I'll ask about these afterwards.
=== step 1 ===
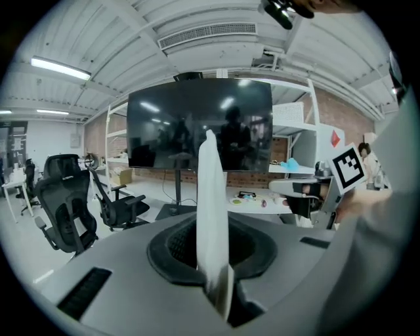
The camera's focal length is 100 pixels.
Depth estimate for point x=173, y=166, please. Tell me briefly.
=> Point x=173, y=166 is at a depth of 29.4 inches.
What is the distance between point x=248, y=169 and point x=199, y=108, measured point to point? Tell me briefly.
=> distance from point x=248, y=169 to point x=199, y=108 is roughly 22.4 inches
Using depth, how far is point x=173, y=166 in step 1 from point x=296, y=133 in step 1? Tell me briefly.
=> Measured point to point, point x=173, y=166 in step 1 and point x=296, y=133 in step 1 are 60.3 inches apart.
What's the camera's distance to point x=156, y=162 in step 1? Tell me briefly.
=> In camera coordinates, point x=156, y=162 in step 1 has a depth of 29.6 inches.
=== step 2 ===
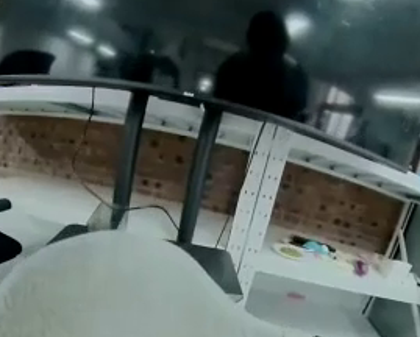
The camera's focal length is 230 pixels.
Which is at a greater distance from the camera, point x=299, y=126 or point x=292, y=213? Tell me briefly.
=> Of point x=299, y=126 and point x=292, y=213, the more distant from the viewpoint is point x=292, y=213.
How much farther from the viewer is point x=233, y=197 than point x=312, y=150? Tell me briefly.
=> From the viewpoint, point x=233, y=197 is farther than point x=312, y=150 by approximately 26.2 inches.
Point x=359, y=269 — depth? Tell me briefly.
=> Seen from the camera, point x=359, y=269 lies at a depth of 27.1 inches.
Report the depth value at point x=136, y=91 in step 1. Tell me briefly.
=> The distance from the camera to point x=136, y=91 in step 1 is 25.1 inches.
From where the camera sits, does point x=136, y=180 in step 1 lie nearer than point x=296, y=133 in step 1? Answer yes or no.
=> No
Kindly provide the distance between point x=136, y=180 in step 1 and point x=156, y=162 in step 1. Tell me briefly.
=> Measured point to point, point x=136, y=180 in step 1 and point x=156, y=162 in step 1 are 49.6 inches apart.
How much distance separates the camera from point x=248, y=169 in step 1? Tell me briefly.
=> The distance between the lens and point x=248, y=169 in step 1 is 27.6 inches.
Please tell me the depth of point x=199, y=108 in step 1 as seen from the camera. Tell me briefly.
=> Point x=199, y=108 in step 1 appears at a camera distance of 25.3 inches.
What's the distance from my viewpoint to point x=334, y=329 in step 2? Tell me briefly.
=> The distance from the camera to point x=334, y=329 in step 2 is 36.3 inches.
